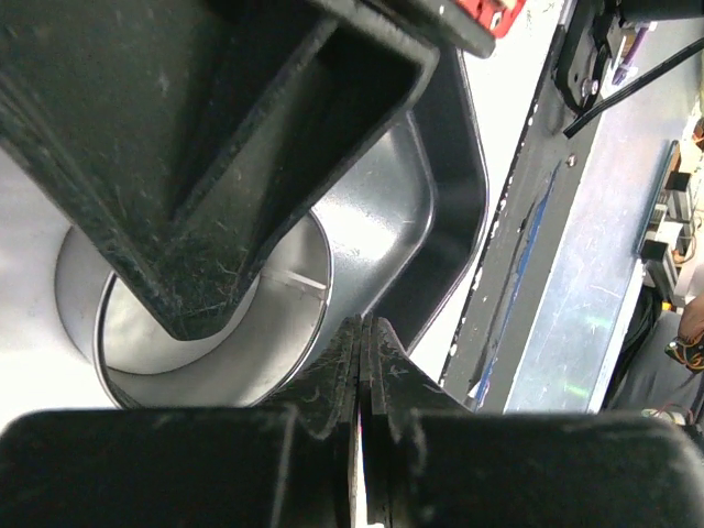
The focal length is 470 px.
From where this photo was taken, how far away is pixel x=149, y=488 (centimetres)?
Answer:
3.1 cm
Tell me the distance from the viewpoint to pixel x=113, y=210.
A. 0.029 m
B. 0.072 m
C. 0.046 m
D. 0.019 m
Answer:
B.
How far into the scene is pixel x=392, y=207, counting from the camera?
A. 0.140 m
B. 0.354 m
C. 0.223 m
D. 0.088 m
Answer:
C.
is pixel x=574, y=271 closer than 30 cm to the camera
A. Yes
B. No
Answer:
B.
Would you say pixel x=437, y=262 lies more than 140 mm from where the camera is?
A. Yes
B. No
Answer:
A.
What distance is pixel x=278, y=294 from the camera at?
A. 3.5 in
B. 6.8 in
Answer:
B.
